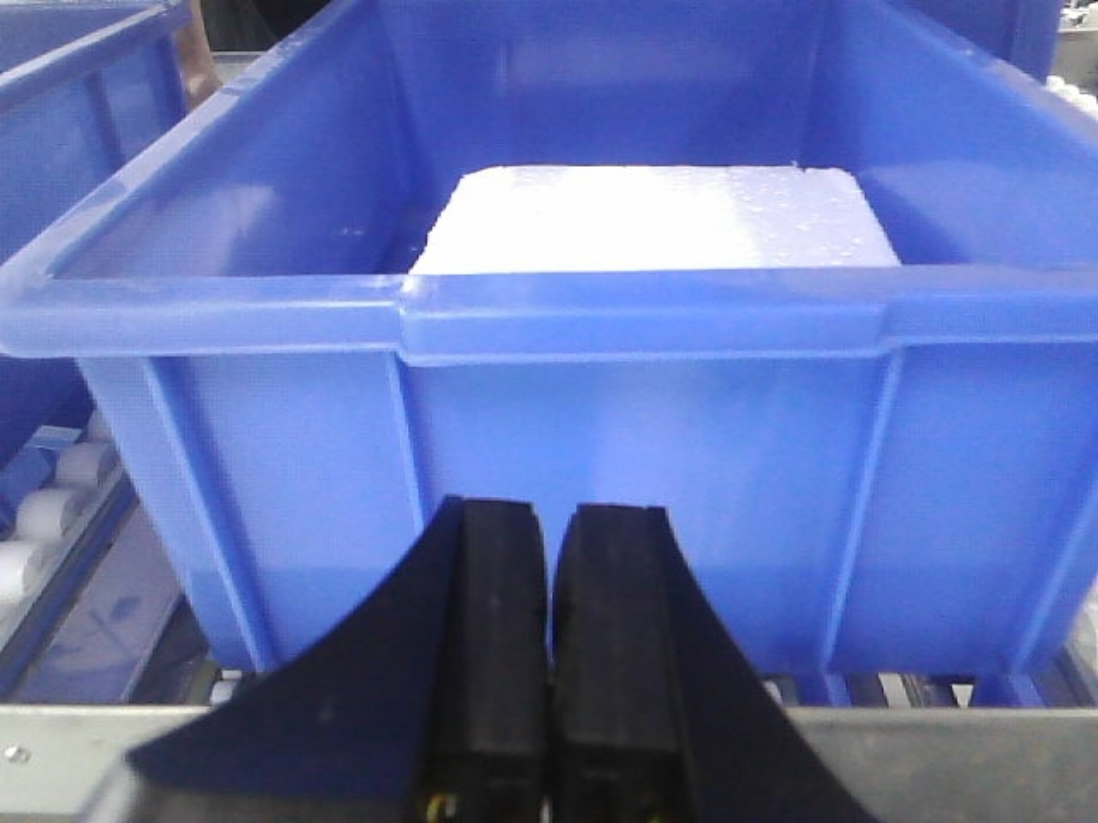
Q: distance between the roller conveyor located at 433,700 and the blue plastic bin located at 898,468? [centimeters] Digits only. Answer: 21.5
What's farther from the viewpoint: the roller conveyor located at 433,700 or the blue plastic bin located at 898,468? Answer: blue plastic bin
